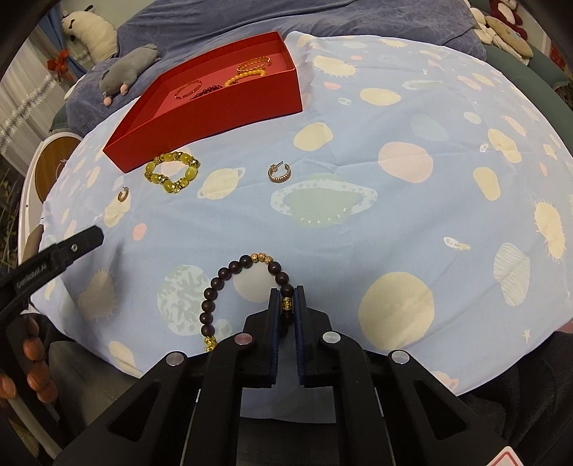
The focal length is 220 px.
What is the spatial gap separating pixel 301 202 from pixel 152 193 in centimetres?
15.6

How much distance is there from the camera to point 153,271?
0.15m

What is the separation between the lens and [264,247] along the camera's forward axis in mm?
143

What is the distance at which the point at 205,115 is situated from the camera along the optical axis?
0.602 feet

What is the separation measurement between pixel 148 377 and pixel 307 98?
25.7cm

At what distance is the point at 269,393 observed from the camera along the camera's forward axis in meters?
0.10

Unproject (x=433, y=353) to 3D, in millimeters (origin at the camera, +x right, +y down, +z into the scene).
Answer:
(82, 63, 93)

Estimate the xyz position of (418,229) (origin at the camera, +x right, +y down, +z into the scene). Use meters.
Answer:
(0.084, -0.008, 0.125)

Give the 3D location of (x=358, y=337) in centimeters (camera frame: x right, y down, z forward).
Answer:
(3.9, 5.2, 10.9)

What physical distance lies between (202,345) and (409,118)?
0.847ft

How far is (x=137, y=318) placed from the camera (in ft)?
0.46

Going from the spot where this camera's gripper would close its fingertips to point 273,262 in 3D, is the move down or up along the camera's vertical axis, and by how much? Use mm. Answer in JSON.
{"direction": "up", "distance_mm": 24}

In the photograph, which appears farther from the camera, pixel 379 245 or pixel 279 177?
pixel 279 177

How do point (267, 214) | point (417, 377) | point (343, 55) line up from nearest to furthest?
point (417, 377) → point (267, 214) → point (343, 55)

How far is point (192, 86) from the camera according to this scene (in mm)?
305

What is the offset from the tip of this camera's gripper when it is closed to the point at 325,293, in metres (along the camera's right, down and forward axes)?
(0.021, -0.007, -0.006)

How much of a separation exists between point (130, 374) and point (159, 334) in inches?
2.07

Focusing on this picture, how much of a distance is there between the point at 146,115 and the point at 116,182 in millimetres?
131

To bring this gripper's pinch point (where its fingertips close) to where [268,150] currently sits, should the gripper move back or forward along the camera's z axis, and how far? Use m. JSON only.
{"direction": "forward", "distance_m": 0.052}

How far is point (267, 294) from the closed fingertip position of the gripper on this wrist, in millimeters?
14

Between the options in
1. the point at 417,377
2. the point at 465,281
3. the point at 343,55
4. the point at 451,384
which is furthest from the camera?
the point at 343,55

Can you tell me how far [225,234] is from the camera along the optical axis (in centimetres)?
15.4

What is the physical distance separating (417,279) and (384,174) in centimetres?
7.9

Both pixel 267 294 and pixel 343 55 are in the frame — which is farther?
pixel 343 55

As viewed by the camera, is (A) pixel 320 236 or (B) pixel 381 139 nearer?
(A) pixel 320 236

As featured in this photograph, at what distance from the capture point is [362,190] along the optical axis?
0.14m

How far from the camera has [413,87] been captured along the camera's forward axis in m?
0.19
